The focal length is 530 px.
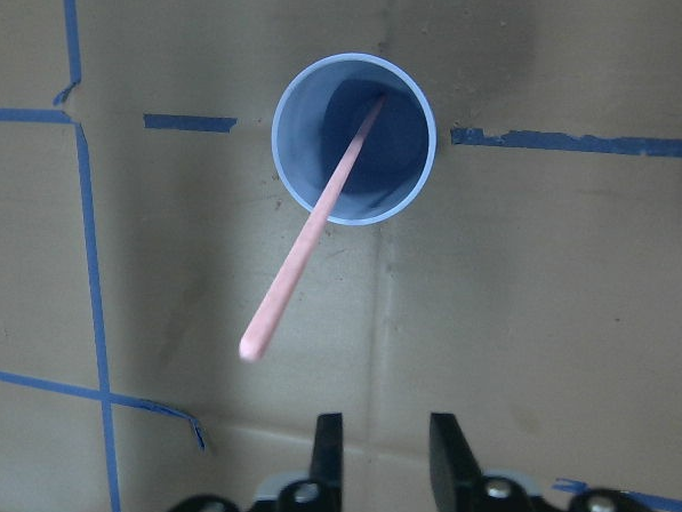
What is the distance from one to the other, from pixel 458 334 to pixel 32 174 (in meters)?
0.358

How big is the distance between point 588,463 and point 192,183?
347 mm

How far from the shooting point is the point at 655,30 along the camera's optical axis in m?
0.289

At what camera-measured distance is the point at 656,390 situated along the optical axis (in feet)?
1.118

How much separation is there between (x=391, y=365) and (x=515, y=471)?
118mm

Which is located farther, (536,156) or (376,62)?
(536,156)

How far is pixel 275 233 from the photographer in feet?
1.262

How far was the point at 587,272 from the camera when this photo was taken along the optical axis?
33.3cm

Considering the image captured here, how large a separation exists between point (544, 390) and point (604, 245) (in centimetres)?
10.8

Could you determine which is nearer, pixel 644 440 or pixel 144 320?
pixel 644 440

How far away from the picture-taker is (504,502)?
10.7 centimetres

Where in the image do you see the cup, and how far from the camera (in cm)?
(403, 152), 34.3 cm

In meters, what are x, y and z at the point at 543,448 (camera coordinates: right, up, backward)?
(0.143, -0.136, -0.372)

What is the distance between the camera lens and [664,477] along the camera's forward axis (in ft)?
1.163

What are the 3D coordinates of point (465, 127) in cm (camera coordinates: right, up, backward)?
(7.8, 8.1, -33.0)

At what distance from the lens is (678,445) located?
346 mm

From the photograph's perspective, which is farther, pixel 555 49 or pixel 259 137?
pixel 259 137

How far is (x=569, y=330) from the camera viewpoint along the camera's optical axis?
34.6 cm
